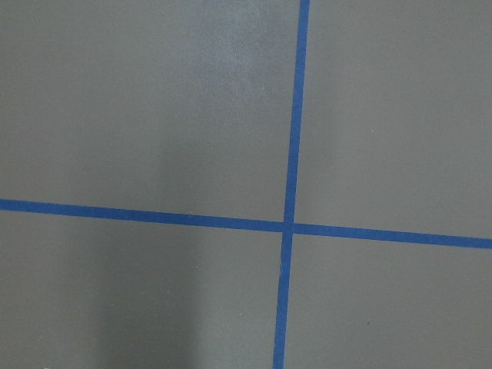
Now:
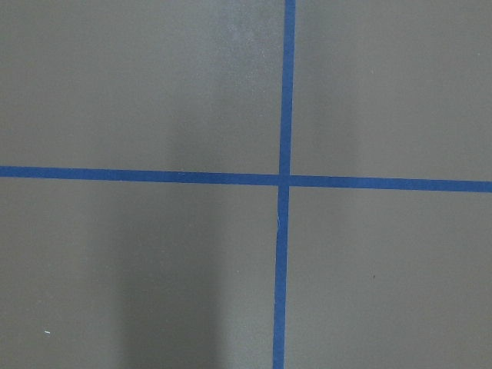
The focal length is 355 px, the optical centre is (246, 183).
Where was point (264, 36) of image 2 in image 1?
[275, 91]
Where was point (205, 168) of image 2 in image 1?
[214, 212]
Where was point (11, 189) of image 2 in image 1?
[19, 224]
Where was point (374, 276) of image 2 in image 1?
[368, 322]
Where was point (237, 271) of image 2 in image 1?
[239, 314]
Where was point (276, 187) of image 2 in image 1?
[280, 233]
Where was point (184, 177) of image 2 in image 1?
[193, 220]
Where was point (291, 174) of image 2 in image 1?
[295, 222]
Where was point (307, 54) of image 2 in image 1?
[314, 111]
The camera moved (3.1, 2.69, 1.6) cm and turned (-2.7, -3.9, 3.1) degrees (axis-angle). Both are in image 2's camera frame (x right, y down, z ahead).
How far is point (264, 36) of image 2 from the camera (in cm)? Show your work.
Same point in image 1: (275, 91)
Lens distortion: small
With the camera's turn undone = (275, 91) rotated by (2.7, 3.9, -3.1) degrees = (294, 70)
Shift in y = 70 - 36 = 34 px
Pixels from centre = 70 - 183 = -113 px
Depth = (focal length * move down - pixels from centre * move ahead) / shift = (355 * 2.69 - (-113) * 1.6) / 34 = (954.95 - (-180.8)) / 34 = 1135.75 / 34 = 33.4 cm
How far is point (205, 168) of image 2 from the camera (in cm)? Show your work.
Same point in image 1: (214, 212)
Lens distortion: small
With the camera's turn undone = (214, 212) rotated by (2.7, 3.9, -3.1) degrees = (239, 196)
Shift in x = 239 - 205 = 34 px
Pixels from centre = 239 - 246 = -7 px
Depth = (focal length * move right - pixels from centre * move ahead) / shift = (355 * 3.1 - (-7) * 1.6) / 34 = (1100.5 - (-11.2)) / 34 = 1111.7 / 34 = 32.7 cm
